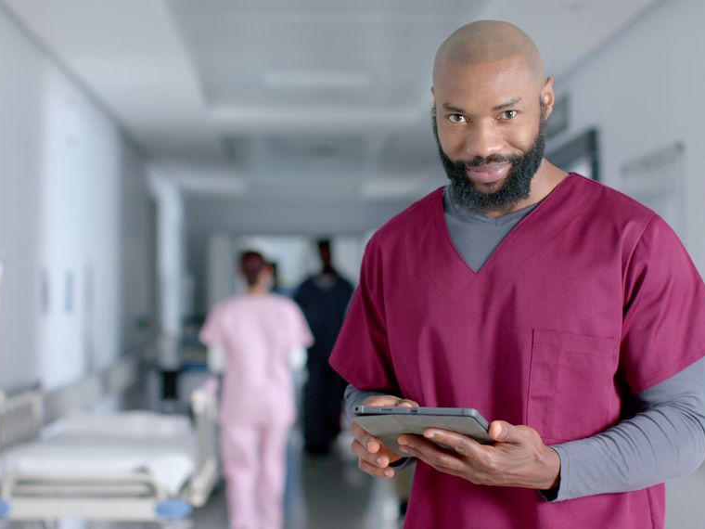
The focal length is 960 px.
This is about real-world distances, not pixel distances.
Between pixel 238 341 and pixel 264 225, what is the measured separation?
352 inches

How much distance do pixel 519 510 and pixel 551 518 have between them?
0.05 m

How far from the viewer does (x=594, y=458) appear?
1.22m

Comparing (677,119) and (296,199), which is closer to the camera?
(677,119)

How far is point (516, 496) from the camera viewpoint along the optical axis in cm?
132

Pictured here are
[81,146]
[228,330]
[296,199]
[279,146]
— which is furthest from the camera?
[296,199]

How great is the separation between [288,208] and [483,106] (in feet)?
40.9

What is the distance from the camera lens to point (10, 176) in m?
4.44

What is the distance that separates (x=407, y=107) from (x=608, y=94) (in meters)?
3.01

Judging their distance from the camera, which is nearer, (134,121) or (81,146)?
(81,146)

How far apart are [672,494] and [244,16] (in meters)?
3.23

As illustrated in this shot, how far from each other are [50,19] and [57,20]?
30 millimetres

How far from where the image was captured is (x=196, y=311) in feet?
45.2

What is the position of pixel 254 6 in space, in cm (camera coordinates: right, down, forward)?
(-50, -133, 497)

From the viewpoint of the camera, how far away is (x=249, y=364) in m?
4.78

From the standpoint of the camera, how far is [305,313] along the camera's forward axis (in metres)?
7.47

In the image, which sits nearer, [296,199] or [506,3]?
[506,3]

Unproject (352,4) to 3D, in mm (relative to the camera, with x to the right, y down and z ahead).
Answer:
(3, -1326, 4899)

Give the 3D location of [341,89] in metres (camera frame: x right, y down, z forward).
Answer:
(-0.08, -1.29, 7.10)

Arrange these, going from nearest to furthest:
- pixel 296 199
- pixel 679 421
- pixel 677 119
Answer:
pixel 679 421
pixel 677 119
pixel 296 199

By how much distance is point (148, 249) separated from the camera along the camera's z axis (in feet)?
30.1

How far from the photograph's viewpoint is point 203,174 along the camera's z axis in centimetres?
1087

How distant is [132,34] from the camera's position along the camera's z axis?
187 inches
